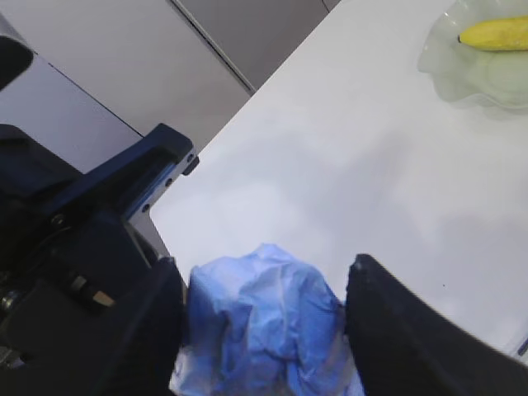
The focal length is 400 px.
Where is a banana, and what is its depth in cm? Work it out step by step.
Pixel: (499, 35)
Endpoints: (492, 21), (494, 51)
Apparent size = √((494 − 492)² + (51 − 21)²) = 30 px
Real size ≈ 3.6 cm
Depth = focal length × real size / apparent size = 400 × 3.6 / 30 = 48.0 cm
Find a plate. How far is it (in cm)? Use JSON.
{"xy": [464, 72], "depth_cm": 52.3}
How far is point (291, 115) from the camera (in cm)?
69.6
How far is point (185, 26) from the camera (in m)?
1.23
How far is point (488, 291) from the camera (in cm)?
37.0
